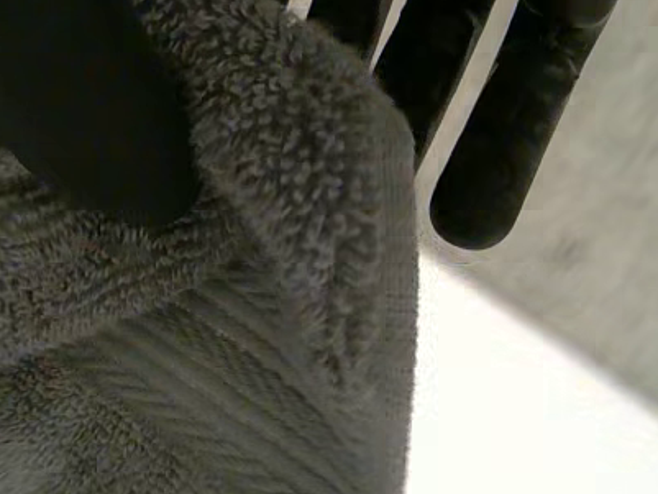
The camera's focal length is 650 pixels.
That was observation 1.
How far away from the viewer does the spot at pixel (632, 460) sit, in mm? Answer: 496
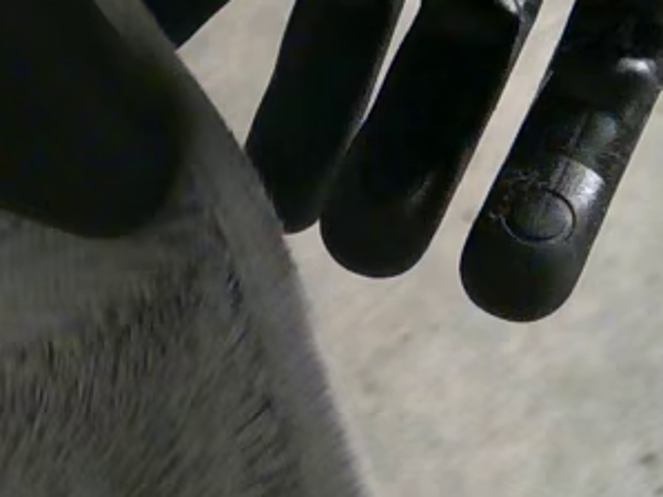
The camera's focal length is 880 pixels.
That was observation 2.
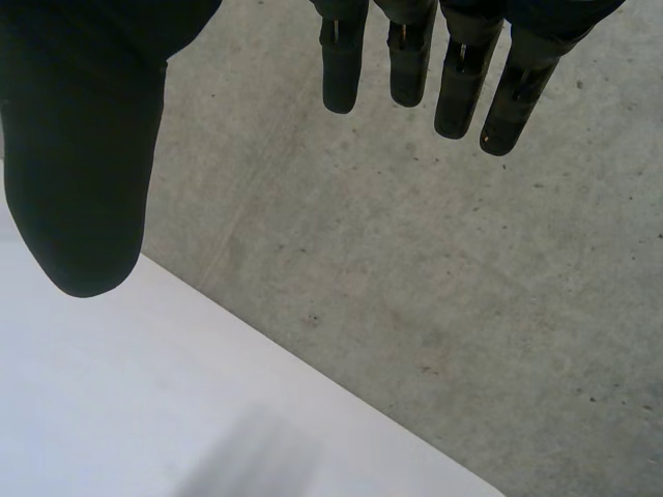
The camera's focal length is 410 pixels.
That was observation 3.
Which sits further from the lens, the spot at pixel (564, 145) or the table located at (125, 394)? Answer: spot at pixel (564, 145)
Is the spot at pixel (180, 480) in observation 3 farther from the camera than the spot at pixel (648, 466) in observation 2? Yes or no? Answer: No.
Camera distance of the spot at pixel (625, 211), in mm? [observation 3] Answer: 586
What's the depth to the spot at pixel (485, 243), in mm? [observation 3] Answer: 632
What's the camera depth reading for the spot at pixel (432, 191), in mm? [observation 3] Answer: 641
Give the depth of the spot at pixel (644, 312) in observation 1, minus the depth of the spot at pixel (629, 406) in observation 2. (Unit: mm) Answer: -99
